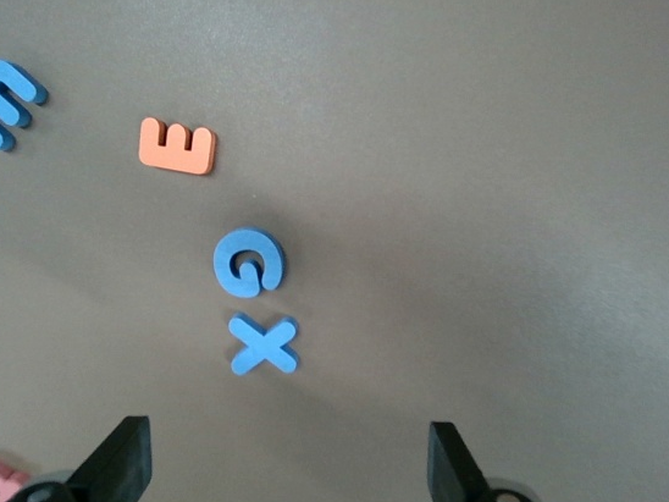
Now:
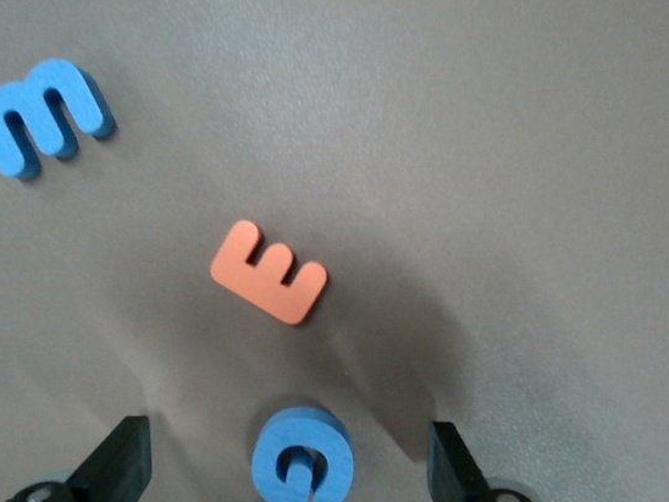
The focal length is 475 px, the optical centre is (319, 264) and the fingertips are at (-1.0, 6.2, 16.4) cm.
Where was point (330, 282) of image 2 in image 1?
[219, 139]
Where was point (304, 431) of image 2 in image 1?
[239, 240]
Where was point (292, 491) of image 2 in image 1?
[247, 283]
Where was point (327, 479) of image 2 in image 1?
[266, 266]
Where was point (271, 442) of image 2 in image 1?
[221, 255]
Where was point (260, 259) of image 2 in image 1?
[166, 139]
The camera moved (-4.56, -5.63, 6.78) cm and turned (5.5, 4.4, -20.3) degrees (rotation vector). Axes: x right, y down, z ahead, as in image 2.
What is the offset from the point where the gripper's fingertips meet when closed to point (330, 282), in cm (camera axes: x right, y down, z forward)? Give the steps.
Match in image 1: (219, 139)
Lens distortion: small
With the camera's turn undone = (219, 139) rotated by (-5.5, -4.4, 20.3) degrees = (225, 151)
Shift in y = 151 - 282 = -131 px
Pixels from centre = 151 - 264 = -113 px
Depth = (focal length * move down - pixels from centre * move ahead) / shift = (475 * (-5.63) - (-113) * 6.78) / (-131) = (-2674.25 - (-766.14)) / (-131) = -1908.11 / (-131) = 14.6 cm
Right of the camera = (x - centre x) * depth / focal length = (330 - 319) * 14.6 / 475 = 0.3 cm
Down from the camera = (y - centre y) * depth / focal length = (282 - 264) * 14.6 / 475 = 0.6 cm
Offset = (right, down, depth) - fingertips = (0.3, 0.6, 14.6) - (-1.0, 6.2, 16.4) = (1.3, -5.6, -1.8) cm
Between the fingers? no
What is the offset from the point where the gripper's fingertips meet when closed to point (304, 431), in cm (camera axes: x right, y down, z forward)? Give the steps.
Match in image 1: (239, 240)
Lens distortion: small
With the camera's turn undone = (239, 240) rotated by (-5.5, -4.4, 20.3) degrees = (207, 252)
Shift in y = 252 - 431 = -179 px
Pixels from centre = 252 - 264 = -12 px
Depth = (focal length * move down - pixels from centre * move ahead) / shift = (475 * (-5.63) - (-12) * 6.78) / (-179) = (-2674.25 - (-81.36)) / (-179) = -2592.89 / (-179) = 14.5 cm
Right of the camera = (x - centre x) * depth / focal length = (304 - 319) * 14.5 / 475 = -0.5 cm
Down from the camera = (y - centre y) * depth / focal length = (431 - 264) * 14.5 / 475 = 5.1 cm
Offset = (right, down, depth) - fingertips = (-0.5, 5.1, 14.5) - (-1.0, 6.2, 16.4) = (0.5, -1.1, -1.9) cm
Between the fingers? maybe
